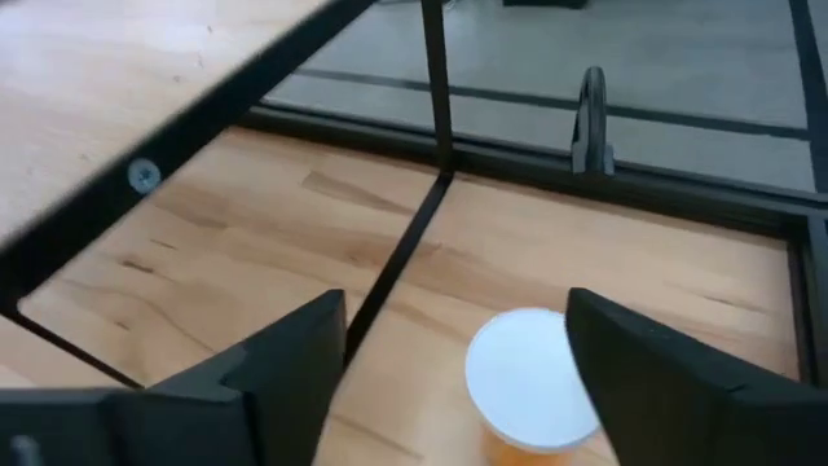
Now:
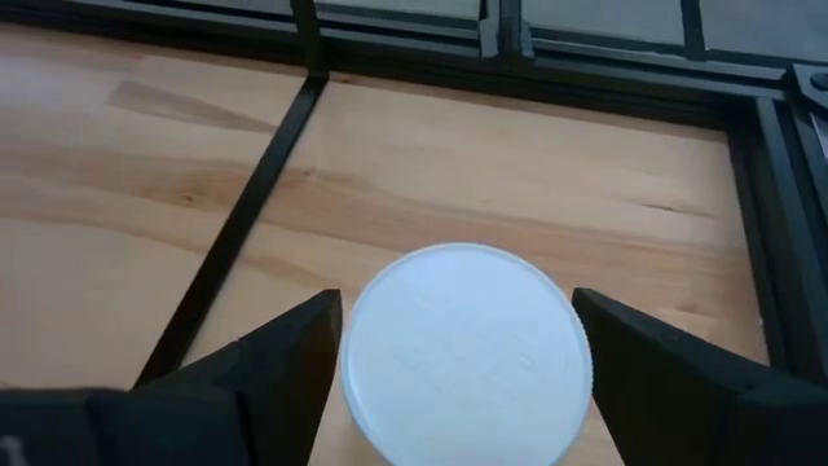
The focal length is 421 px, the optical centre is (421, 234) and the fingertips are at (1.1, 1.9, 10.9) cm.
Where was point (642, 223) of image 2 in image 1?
[700, 311]
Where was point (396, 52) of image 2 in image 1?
[507, 163]
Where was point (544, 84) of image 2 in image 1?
[624, 193]
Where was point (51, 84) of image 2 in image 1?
[266, 171]
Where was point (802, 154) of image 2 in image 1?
out of view
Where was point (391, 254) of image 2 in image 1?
[493, 313]
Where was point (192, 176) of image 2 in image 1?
[355, 243]
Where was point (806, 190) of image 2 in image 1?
out of view
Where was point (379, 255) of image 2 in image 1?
[485, 313]
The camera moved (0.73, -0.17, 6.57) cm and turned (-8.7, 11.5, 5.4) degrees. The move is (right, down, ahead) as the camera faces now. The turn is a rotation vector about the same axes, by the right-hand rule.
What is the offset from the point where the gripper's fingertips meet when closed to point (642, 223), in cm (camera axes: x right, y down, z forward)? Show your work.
Same point in image 1: (700, 311)
Lens distortion: small
Corrected for the turn = (700, 311) rotated by (8.7, -11.5, -5.4) degrees = (591, 222)
Shift in x = 591 - 642 = -51 px
Pixels from centre = 591 - 421 = 170 px
Depth = (focal length * move right - pixels from centre * move ahead) / shift = (421 * 0.73 - 170 * 6.57) / (-51) = (307.33 - 1116.9) / (-51) = -809.57 / (-51) = 15.9 cm
Right of the camera = (x - centre x) * depth / focal length = (642 - 421) * 15.9 / 421 = 8.3 cm
Down from the camera = (y - centre y) * depth / focal length = (223 - 234) * 15.9 / 421 = -0.4 cm
From the fingertips = (right, down, depth) - fingertips = (8.3, -0.4, 15.9) - (1.1, 1.9, 10.9) = (7.2, -2.3, 5.0) cm
If I closed now, would that point be between the fingertips? no
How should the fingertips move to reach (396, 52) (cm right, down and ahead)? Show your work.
Same point in image 1: (507, 163)
Lens distortion: small
Corrected for the turn = (507, 163) rotated by (8.7, -11.5, -5.4) degrees = (413, 93)
Shift in y = 93 - 52 = 41 px
Pixels from centre = 93 - 234 = -141 px
Depth = (focal length * move down - pixels from centre * move ahead) / shift = (421 * (-0.17) - (-141) * 6.57) / 41 = (-71.57 - (-926.37)) / 41 = 854.8 / 41 = 20.8 cm
Right of the camera = (x - centre x) * depth / focal length = (396 - 421) * 20.8 / 421 = -1.2 cm
Down from the camera = (y - centre y) * depth / focal length = (52 - 234) * 20.8 / 421 = -9.0 cm
From the fingertips = (right, down, depth) - fingertips = (-1.2, -9.0, 20.8) - (1.1, 1.9, 10.9) = (-2.3, -10.9, 9.9) cm
If I closed now, would that point be between the fingertips? no
